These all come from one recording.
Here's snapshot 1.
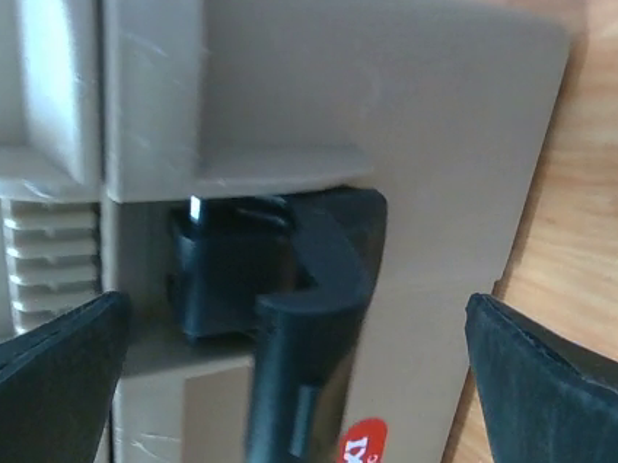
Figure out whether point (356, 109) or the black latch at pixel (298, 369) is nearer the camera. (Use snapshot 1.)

the black latch at pixel (298, 369)

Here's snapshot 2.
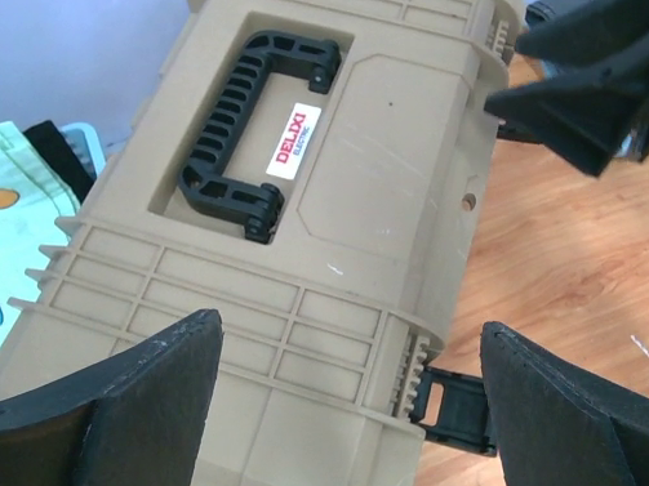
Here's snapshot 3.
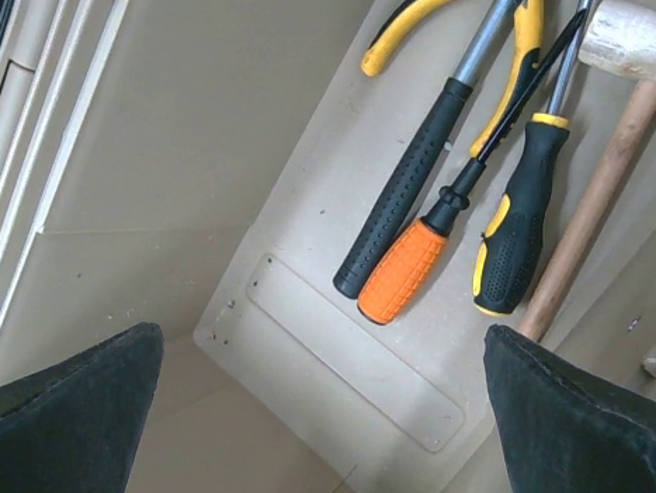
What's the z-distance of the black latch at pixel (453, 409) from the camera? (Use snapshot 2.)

~33.6 cm

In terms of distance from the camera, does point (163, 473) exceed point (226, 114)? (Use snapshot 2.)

no

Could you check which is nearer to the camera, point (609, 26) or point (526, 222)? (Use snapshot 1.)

point (609, 26)

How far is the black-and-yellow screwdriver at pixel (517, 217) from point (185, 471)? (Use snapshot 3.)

~21.8 cm

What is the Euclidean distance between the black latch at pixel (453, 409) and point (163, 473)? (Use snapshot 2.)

~26.7 cm

